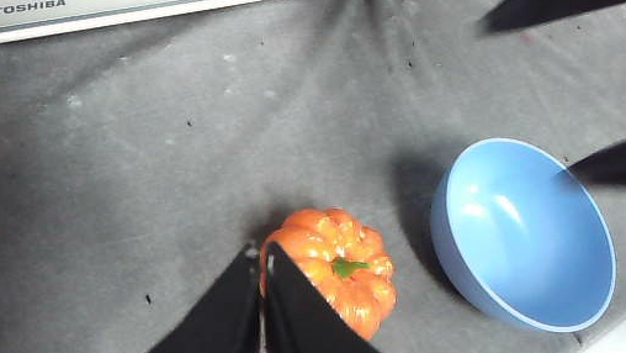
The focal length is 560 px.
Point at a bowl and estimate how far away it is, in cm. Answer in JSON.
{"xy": [525, 251], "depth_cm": 43.8}
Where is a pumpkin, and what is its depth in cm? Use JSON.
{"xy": [340, 268], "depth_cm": 31.6}
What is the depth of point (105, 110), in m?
0.381
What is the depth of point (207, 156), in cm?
39.3
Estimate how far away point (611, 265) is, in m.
0.398
